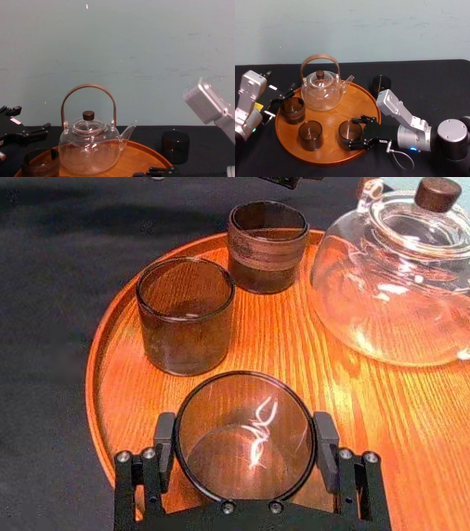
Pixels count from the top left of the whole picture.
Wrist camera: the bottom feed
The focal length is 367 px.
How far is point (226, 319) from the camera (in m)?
0.24
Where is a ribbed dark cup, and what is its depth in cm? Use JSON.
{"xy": [266, 247], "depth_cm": 29.8}
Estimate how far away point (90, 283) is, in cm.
34.0
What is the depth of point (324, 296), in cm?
28.5
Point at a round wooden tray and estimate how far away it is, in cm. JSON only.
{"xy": [415, 412], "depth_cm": 25.3}
